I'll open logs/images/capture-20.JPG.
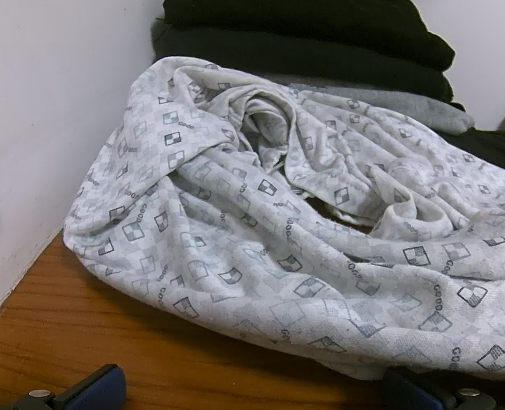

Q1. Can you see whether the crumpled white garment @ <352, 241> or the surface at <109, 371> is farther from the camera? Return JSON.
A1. {"value": "crumpled white garment @ <352, 241>"}

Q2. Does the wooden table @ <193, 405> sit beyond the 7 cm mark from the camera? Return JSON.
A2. {"value": true}

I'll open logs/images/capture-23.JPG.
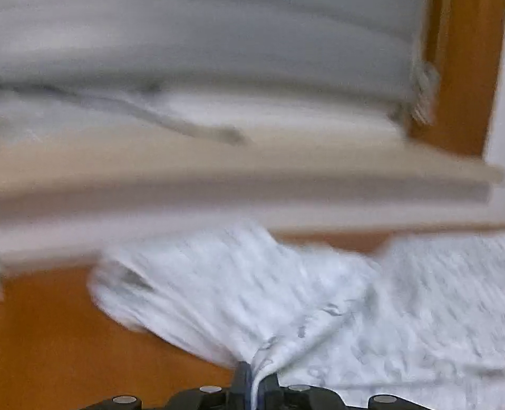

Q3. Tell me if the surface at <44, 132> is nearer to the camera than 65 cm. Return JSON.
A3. {"value": true}

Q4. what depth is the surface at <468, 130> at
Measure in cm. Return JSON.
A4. {"value_cm": 51.8}

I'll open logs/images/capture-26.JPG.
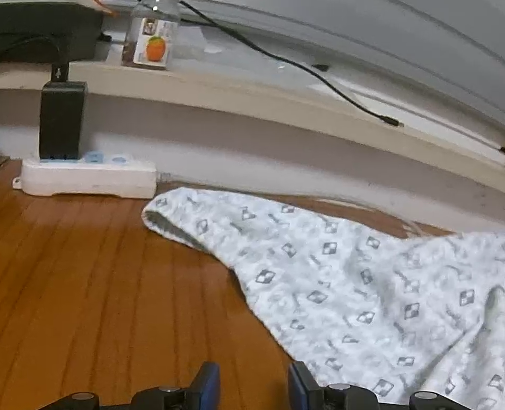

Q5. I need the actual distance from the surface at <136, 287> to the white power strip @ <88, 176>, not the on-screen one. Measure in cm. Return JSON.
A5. {"value_cm": 14.3}

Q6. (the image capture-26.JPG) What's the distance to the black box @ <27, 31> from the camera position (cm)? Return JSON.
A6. {"value_cm": 29.6}

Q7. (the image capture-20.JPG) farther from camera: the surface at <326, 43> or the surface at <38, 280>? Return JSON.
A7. {"value": "surface at <326, 43>"}

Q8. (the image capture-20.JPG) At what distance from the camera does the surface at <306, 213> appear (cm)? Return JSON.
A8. {"value_cm": 19.5}

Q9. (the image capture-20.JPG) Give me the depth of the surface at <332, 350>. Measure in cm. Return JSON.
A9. {"value_cm": 12.6}

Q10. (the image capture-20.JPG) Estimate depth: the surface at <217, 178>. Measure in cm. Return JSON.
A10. {"value_cm": 20.6}

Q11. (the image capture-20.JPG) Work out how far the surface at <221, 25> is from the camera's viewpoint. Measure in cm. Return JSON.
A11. {"value_cm": 38.1}

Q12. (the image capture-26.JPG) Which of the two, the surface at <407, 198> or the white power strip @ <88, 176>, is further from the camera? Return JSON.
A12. {"value": "surface at <407, 198>"}

